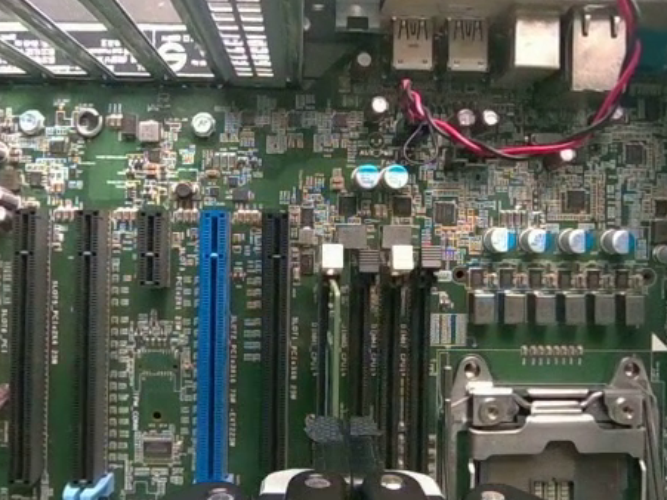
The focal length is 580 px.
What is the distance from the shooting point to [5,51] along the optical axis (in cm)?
16.3

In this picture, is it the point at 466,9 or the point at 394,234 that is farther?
the point at 394,234

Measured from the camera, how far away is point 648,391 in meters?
0.207

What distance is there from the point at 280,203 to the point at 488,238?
7.1 cm

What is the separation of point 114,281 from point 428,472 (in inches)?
4.91

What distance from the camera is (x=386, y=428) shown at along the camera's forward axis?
201mm

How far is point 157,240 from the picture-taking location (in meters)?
0.189

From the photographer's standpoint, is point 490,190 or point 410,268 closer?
point 410,268

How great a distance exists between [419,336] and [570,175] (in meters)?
0.077

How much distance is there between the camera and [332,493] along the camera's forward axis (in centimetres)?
9.8

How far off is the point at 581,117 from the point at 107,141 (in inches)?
6.50

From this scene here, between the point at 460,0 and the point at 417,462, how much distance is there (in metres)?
0.149

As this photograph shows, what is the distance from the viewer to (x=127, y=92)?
0.637 feet

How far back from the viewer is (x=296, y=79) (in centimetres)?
18.9

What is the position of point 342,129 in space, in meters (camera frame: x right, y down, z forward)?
(0.003, -0.042, 0.199)

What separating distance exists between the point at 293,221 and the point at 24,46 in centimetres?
9.8

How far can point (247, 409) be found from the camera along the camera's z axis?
0.657 feet

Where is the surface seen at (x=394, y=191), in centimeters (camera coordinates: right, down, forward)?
(2.1, -2.0, 20.1)

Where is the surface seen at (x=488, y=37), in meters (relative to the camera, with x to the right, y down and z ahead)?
(0.050, -0.069, 0.187)

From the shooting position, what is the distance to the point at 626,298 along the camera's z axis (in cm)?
20.2

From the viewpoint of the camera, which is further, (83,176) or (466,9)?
(83,176)
